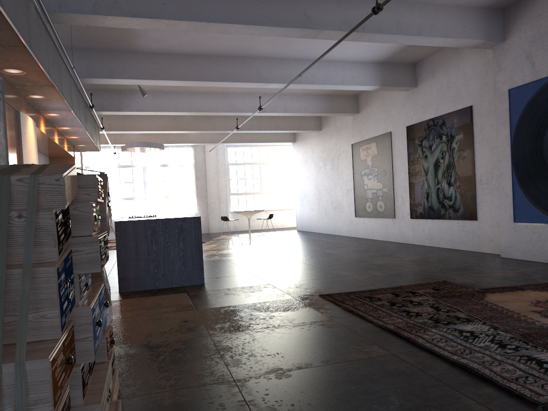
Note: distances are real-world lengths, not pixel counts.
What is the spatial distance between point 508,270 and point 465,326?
3.17 metres

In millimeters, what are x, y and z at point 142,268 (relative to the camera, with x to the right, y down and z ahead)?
(-2061, 722, 6445)

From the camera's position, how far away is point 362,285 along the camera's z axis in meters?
5.94

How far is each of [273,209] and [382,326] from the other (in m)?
17.6

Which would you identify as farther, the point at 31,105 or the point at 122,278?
the point at 31,105

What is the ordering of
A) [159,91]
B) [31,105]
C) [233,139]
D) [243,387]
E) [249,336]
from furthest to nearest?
[233,139] > [159,91] > [31,105] > [249,336] > [243,387]

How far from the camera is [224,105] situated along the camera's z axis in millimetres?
12007

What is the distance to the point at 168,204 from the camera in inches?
785

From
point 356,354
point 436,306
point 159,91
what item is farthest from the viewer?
point 159,91

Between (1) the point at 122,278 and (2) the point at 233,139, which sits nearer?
(1) the point at 122,278

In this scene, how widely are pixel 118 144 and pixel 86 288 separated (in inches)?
617

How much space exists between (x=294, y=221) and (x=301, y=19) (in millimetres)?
15479

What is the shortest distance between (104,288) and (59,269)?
101cm

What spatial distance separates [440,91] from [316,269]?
4706 millimetres

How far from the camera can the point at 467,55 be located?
872 cm

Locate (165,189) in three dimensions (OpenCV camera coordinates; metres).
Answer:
(-5.40, -1.10, 19.89)

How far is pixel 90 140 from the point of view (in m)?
10.6

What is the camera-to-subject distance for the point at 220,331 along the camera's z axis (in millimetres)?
4094

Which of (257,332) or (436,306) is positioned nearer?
(257,332)

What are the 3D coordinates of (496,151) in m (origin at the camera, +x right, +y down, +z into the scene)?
(3.36, -1.06, 7.85)

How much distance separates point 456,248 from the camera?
369 inches

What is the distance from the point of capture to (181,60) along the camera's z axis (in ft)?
29.0

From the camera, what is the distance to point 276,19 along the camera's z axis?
6406 millimetres
